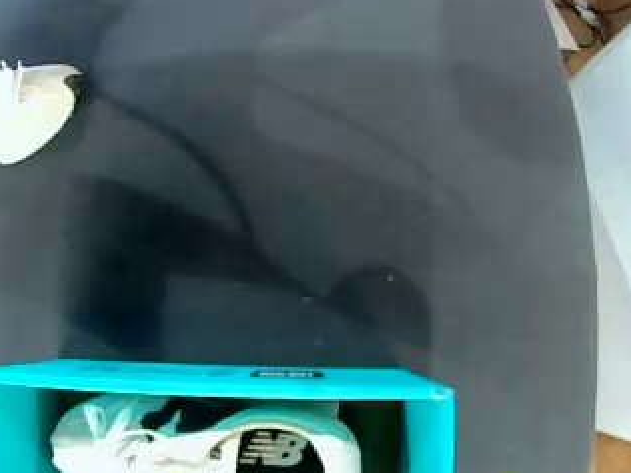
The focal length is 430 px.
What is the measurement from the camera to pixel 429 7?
48.7cm

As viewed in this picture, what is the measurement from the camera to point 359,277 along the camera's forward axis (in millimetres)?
406

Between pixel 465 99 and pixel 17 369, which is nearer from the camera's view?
pixel 17 369

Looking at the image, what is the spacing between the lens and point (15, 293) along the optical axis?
40.0 centimetres

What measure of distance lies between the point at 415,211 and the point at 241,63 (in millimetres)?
260

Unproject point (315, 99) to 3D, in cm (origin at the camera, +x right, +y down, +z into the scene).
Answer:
(-0.2, -15.1, 44.9)

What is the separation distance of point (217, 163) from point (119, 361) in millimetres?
225

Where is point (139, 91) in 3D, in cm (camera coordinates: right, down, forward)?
(-20.6, -18.0, 45.3)

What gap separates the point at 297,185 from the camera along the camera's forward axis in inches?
16.78

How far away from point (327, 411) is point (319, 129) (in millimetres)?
282

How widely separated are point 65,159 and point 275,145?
251 millimetres

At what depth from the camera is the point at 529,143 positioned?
0.445 m

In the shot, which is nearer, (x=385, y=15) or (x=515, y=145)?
(x=515, y=145)

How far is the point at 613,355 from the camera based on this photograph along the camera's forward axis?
924mm

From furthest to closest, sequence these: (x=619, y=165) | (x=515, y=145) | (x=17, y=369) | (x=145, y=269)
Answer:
(x=619, y=165) > (x=515, y=145) > (x=145, y=269) > (x=17, y=369)

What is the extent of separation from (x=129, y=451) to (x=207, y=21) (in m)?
0.481

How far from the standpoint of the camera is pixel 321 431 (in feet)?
0.919

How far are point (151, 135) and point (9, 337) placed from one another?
0.282m

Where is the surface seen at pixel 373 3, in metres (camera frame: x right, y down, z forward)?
(0.067, -0.306, 0.485)

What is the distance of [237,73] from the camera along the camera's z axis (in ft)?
1.499

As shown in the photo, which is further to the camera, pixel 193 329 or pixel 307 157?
pixel 307 157

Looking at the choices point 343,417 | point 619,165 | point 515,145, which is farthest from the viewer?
point 619,165

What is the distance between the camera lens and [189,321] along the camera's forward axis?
0.394m
